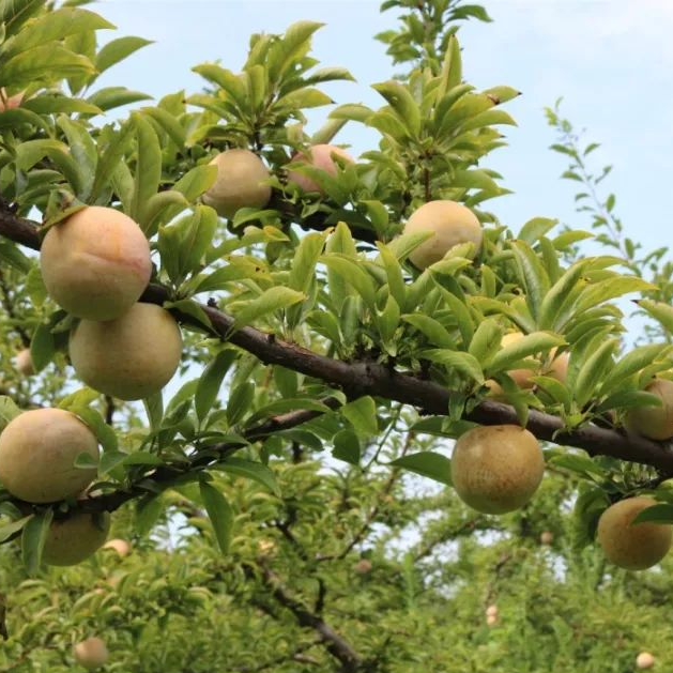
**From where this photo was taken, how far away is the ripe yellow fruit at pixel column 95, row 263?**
~68.0 cm

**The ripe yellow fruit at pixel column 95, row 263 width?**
~5.3 cm

